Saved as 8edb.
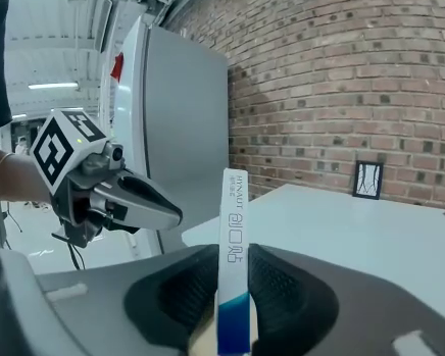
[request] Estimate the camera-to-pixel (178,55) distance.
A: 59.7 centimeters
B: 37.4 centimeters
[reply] A: 59.7 centimeters
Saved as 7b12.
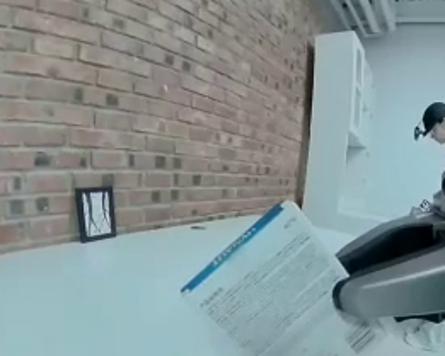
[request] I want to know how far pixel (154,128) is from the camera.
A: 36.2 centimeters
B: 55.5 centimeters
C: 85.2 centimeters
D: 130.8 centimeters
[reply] C: 85.2 centimeters
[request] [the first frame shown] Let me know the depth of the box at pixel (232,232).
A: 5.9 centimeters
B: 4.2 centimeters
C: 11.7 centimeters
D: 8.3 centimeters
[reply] C: 11.7 centimeters
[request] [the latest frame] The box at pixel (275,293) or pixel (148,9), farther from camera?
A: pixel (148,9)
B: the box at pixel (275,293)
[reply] A: pixel (148,9)
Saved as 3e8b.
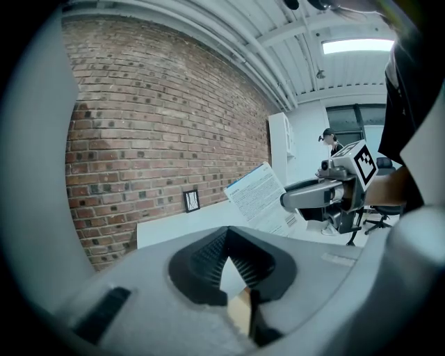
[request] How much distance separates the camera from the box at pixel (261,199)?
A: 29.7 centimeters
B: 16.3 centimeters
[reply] B: 16.3 centimeters
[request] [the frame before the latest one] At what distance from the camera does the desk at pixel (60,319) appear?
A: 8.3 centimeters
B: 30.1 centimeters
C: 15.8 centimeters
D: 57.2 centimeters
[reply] B: 30.1 centimeters
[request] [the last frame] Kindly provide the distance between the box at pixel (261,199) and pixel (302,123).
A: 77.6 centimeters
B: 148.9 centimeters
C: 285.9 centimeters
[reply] C: 285.9 centimeters
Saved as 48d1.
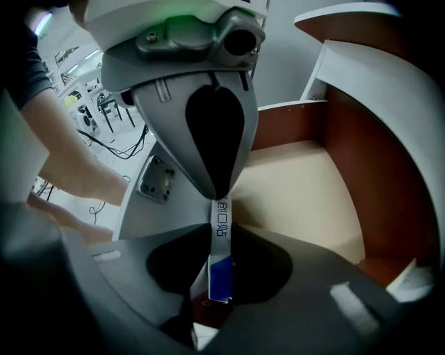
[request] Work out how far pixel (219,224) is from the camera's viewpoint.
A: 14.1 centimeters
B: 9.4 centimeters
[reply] B: 9.4 centimeters
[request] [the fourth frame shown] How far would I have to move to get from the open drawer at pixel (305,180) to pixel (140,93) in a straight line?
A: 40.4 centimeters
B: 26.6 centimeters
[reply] B: 26.6 centimeters
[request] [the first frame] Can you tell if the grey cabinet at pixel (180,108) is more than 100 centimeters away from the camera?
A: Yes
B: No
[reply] B: No
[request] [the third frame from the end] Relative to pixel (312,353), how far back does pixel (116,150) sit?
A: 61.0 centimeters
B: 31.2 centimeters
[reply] A: 61.0 centimeters
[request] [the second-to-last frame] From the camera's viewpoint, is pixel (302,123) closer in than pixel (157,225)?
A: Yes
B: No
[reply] B: No
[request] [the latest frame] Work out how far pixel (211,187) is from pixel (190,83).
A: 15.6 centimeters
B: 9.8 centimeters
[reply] B: 9.8 centimeters
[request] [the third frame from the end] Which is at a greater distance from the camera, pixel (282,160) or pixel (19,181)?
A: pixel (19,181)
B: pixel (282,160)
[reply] B: pixel (282,160)
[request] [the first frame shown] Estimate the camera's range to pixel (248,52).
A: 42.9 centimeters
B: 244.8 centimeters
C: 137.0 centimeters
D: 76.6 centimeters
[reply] D: 76.6 centimeters
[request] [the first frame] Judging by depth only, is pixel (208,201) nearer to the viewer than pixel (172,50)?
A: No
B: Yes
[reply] A: No
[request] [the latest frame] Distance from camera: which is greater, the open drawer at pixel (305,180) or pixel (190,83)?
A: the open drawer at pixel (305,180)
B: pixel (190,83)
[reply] A: the open drawer at pixel (305,180)
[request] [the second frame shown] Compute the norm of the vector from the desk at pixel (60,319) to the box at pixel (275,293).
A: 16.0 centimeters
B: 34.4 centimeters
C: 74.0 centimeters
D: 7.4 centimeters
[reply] B: 34.4 centimeters
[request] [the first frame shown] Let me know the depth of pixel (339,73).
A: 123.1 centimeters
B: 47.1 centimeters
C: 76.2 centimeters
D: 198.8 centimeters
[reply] B: 47.1 centimeters
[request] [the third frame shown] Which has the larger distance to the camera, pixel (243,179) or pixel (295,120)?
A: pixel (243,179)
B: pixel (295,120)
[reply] B: pixel (295,120)
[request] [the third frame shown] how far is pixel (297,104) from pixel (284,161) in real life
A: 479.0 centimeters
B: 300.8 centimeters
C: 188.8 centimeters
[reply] C: 188.8 centimeters
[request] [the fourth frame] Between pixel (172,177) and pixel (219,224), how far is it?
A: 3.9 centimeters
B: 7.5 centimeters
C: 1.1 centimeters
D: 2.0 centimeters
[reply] B: 7.5 centimeters
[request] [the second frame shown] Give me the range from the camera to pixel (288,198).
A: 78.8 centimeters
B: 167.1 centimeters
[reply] B: 167.1 centimeters
